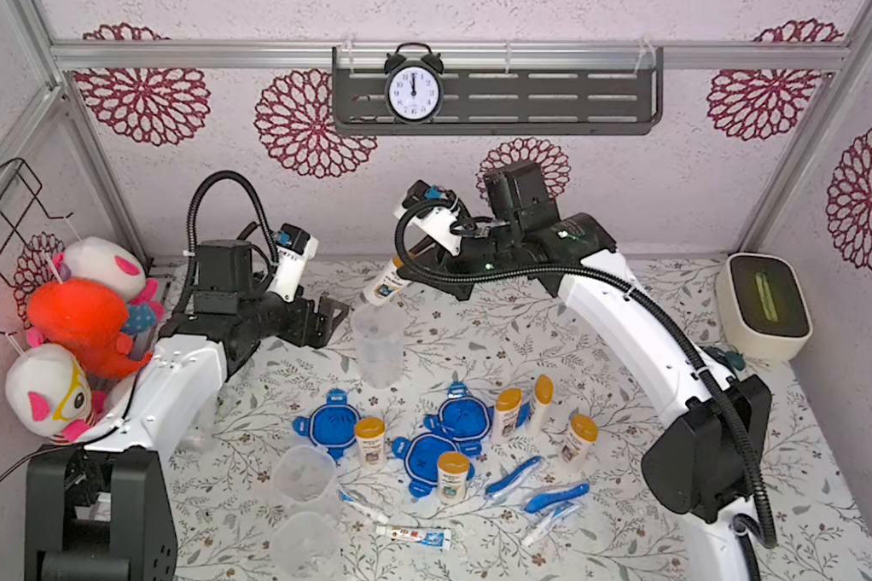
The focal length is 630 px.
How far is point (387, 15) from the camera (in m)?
0.921
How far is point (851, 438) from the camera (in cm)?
99.3
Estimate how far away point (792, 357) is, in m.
1.076
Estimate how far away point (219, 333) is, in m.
0.646
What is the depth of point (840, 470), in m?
0.956
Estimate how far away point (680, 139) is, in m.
1.090
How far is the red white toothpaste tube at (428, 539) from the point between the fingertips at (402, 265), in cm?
37.8
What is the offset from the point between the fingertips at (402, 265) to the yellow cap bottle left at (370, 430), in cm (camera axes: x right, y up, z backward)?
-4.4, -22.4, -2.2
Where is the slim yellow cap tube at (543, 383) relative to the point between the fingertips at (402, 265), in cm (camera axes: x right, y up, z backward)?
20.4, -16.4, -7.2
